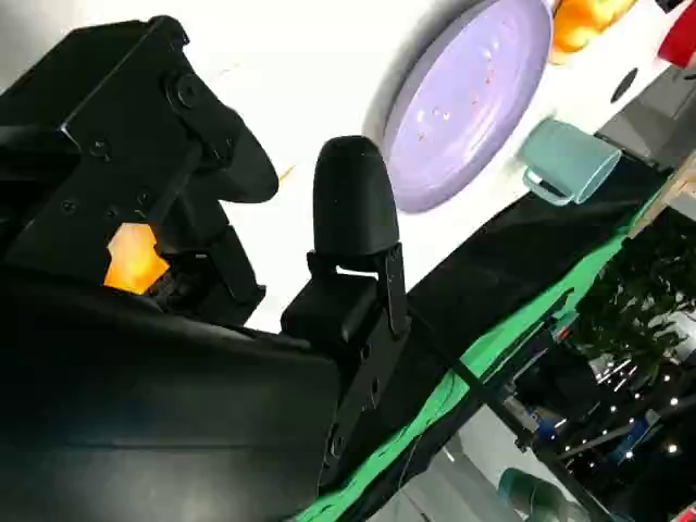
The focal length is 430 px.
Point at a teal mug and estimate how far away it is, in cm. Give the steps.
Pixel: (566, 158)
Endpoints: (523, 142), (600, 185)
Span in pixels = sqrt((600 - 523)^2 + (185 - 142)^2) = 88 px
Actual span ≈ 11.3 cm
Depth = focal length * actual span / span in pixels = 430 * 11.3 / 88 = 55.2 cm
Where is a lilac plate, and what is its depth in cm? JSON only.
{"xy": [468, 98], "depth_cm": 37.2}
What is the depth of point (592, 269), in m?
1.091
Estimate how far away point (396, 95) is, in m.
0.308
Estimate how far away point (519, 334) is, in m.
1.025
